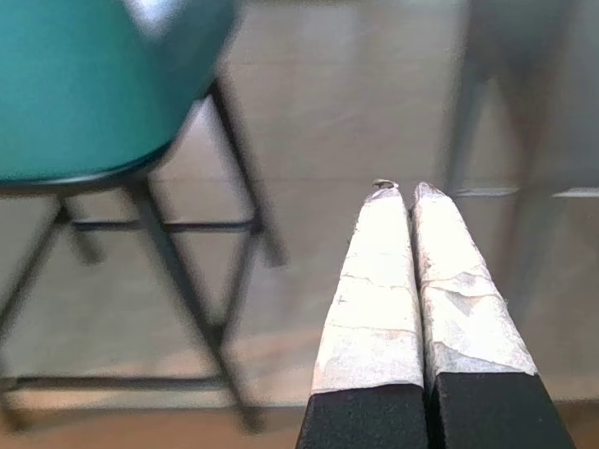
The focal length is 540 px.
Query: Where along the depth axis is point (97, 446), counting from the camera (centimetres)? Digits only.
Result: 91.5
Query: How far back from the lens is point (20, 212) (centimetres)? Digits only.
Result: 121.4
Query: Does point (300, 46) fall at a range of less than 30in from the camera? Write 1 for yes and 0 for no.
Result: 0
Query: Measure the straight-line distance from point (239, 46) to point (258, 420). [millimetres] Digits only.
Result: 1382
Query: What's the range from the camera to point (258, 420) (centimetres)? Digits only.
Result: 91.0
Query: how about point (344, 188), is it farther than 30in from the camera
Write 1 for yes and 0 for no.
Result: 1
